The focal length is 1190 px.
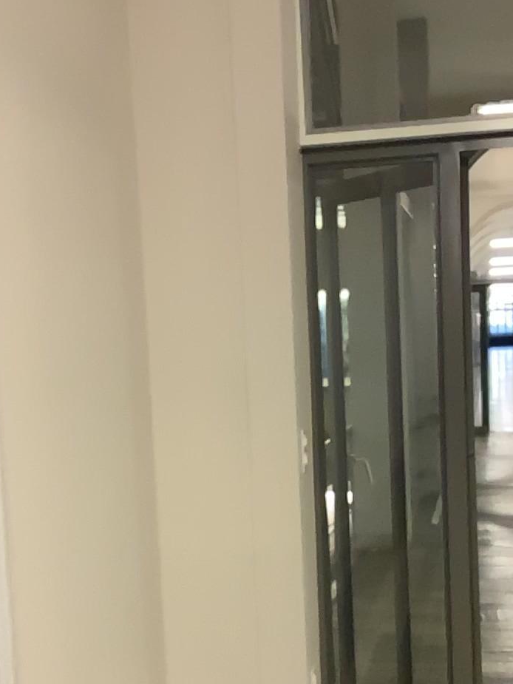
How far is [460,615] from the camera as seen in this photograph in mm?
3962

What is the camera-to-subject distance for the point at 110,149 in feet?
12.1

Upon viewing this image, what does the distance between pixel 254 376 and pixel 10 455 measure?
4.01 ft

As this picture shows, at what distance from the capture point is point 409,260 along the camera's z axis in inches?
158

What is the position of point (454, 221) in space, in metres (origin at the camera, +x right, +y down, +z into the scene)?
(0.66, -0.40, 4.00)

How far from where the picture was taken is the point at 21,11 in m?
2.94

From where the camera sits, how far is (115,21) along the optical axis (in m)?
3.82

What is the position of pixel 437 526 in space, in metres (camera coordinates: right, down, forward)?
(0.61, 0.62, 3.96)

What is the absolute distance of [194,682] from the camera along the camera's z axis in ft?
12.5

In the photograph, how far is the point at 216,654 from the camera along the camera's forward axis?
3792 mm

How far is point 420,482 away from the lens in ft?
13.1

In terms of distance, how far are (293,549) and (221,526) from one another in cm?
25

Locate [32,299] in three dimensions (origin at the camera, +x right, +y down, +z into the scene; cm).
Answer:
(-54, -10, 288)

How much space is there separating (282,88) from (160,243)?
0.64m

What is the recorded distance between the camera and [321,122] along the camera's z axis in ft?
13.5
